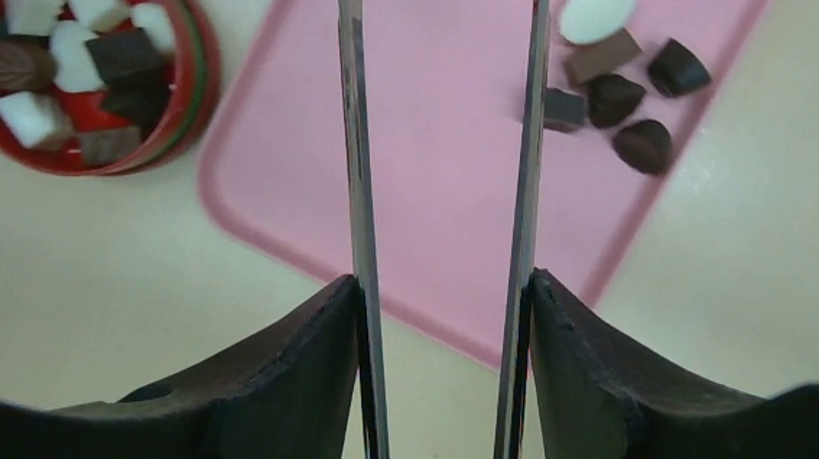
If this photo were rotated 180 degrees, would the dark chocolate at (614, 95) end up left of centre? -> yes
Drag the dark chocolate at (614, 95) horizontally toward the nearest side edge of the frame. Which of its sides is at the back, left or right? -> left
